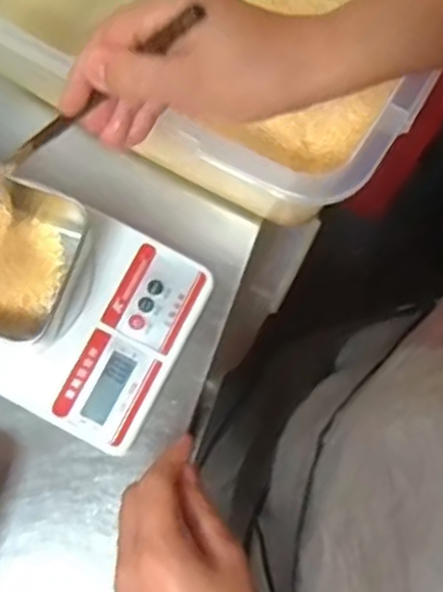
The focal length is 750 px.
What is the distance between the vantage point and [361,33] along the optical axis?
35.5cm

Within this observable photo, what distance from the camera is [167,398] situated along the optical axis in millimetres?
567

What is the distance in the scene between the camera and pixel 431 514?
0.264 meters

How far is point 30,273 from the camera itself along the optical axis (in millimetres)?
534

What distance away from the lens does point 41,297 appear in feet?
1.771

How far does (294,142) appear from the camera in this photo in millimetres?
576

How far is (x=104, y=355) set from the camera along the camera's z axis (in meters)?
0.554

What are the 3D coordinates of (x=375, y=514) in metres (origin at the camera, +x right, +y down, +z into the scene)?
(0.062, 0.088, 0.310)

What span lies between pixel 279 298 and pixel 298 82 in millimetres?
590

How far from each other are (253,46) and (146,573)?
0.916ft

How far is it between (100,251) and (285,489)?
23.0cm

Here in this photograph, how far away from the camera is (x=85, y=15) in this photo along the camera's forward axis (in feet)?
2.125

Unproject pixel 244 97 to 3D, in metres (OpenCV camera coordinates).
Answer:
(0.011, -0.099, 0.368)

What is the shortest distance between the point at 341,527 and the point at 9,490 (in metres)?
0.302

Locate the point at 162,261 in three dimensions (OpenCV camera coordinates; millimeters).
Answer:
(-45, -27, 570)

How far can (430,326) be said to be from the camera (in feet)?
1.237

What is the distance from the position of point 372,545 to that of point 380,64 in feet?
0.723
